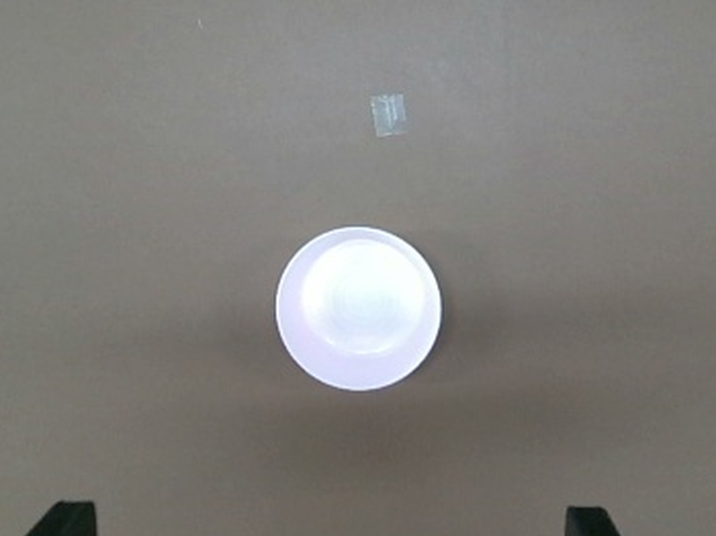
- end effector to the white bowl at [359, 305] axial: 44.8 cm
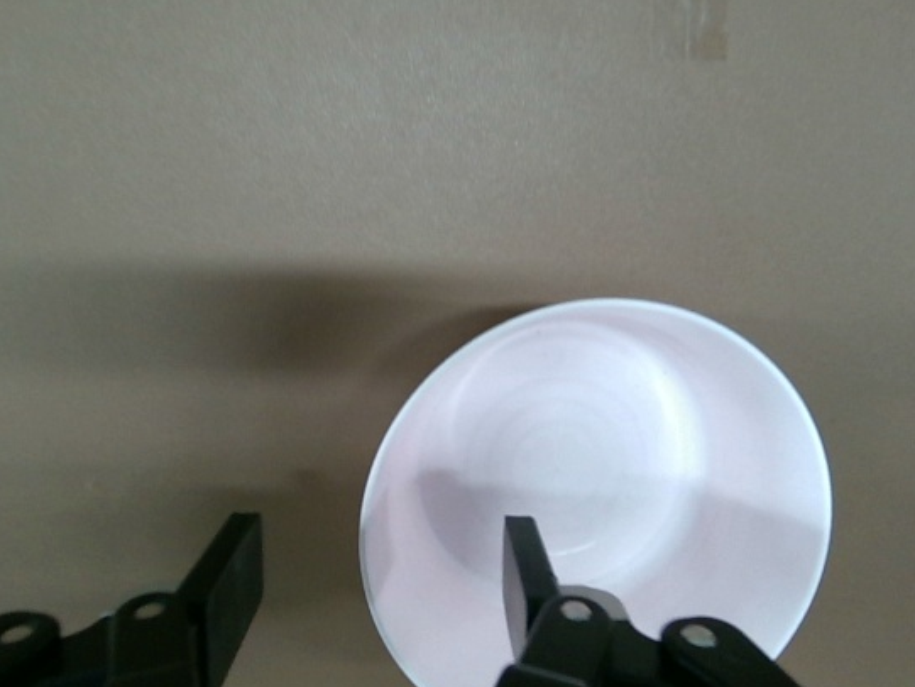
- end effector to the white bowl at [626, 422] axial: 4.0 cm
